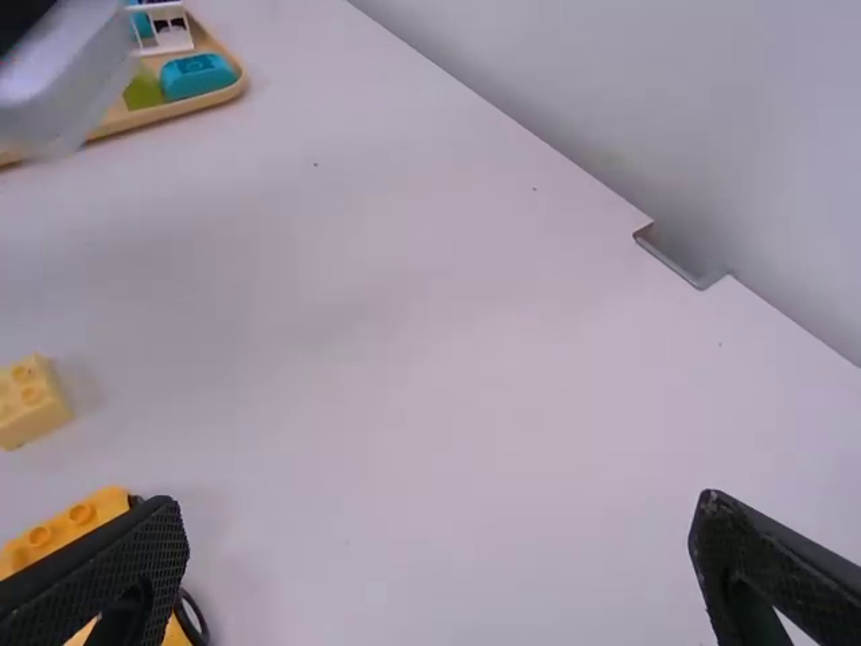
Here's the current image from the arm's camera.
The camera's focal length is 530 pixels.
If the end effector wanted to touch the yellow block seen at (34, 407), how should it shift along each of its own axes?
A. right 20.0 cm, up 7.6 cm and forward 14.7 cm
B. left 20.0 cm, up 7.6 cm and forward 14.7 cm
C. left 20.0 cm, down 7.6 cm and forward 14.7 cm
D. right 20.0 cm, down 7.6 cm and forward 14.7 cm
C
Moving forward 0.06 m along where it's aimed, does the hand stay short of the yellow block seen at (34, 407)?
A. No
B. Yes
B
